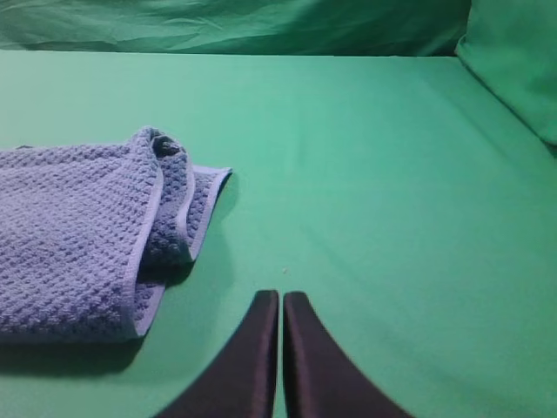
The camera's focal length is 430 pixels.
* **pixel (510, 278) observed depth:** 30.6 cm.
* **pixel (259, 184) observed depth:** 40.2 cm.
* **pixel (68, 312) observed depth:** 25.4 cm.
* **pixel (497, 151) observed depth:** 44.0 cm.
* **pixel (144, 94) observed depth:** 57.0 cm.
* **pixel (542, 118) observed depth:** 45.5 cm.
